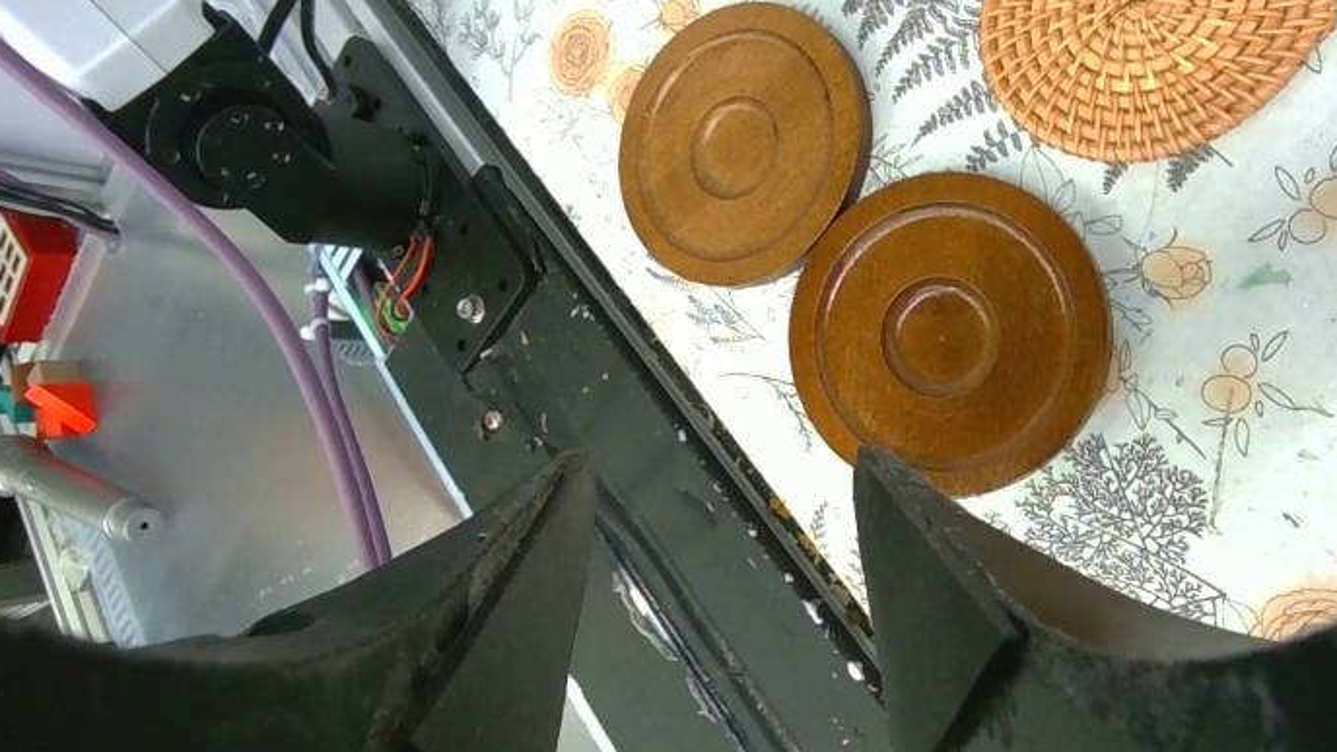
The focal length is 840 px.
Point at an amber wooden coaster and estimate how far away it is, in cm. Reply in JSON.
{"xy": [951, 333], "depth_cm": 28.4}
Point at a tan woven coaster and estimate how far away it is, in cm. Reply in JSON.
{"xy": [1163, 4], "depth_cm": 25.0}
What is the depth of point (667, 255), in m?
0.34
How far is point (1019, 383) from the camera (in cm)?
26.9
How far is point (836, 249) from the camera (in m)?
0.30
